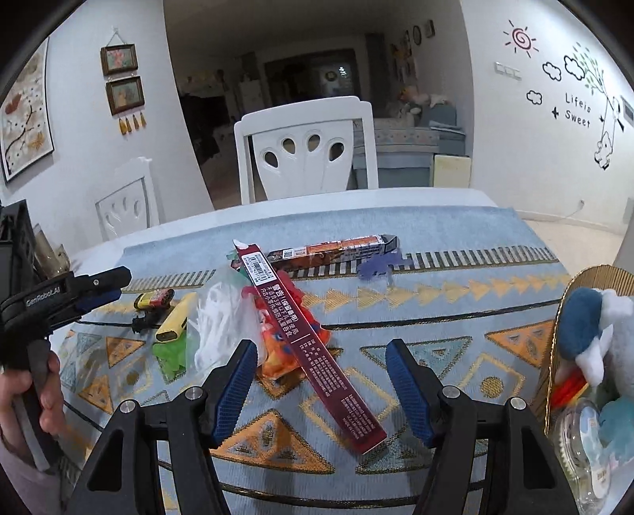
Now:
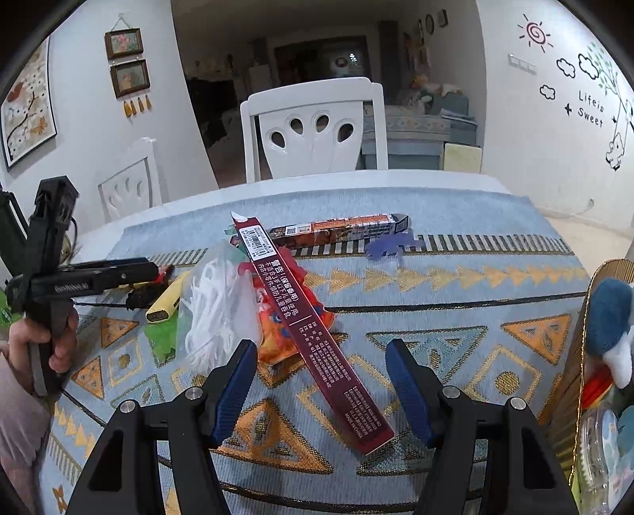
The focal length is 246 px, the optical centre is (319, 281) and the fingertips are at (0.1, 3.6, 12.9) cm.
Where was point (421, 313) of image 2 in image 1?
[410, 327]
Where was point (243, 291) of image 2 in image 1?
[246, 313]
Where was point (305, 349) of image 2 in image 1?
[306, 363]
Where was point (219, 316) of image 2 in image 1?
[226, 337]
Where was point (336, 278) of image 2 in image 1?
[330, 298]
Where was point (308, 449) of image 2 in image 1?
[311, 452]
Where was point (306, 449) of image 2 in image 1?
[309, 452]
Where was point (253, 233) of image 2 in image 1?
[254, 260]
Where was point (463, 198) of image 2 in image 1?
[449, 214]
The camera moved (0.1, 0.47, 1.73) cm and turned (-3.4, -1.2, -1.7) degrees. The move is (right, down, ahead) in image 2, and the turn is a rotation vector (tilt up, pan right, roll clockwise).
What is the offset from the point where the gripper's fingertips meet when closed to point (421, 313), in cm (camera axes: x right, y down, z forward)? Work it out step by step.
Match in image 1: (410, 327)
Lens distortion: small
With the camera's turn undone = (410, 327) rotated by (3.4, 1.2, 1.7) degrees = (414, 315)
Shift in x = 414 − 421 = -7 px, too small to triangulate
Depth ≈ 16.1 cm
Right of the camera ≈ 7.1 cm
Down from the camera ≈ 2.3 cm
Offset = (right, down, depth) − fingertips = (7.1, 2.3, 16.1) − (0.1, 3.6, 12.9) = (7.0, -1.3, 3.2) cm
Between the fingers? no
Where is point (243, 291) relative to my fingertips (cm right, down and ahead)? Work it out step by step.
Match in image 1: (246, 313)
Lens distortion: small
With the camera's turn undone = (246, 313) rotated by (3.4, 1.2, 1.7) degrees = (251, 296)
Shift in x = 251 − 243 = 8 px, too small to triangulate
Depth ≈ 16.2 cm
Right of the camera ≈ -5.2 cm
Down from the camera ≈ 0.7 cm
Offset = (right, down, depth) − fingertips = (-5.2, 0.7, 16.2) − (0.1, 3.6, 12.9) = (-5.3, -2.9, 3.3) cm
Between the fingers? no
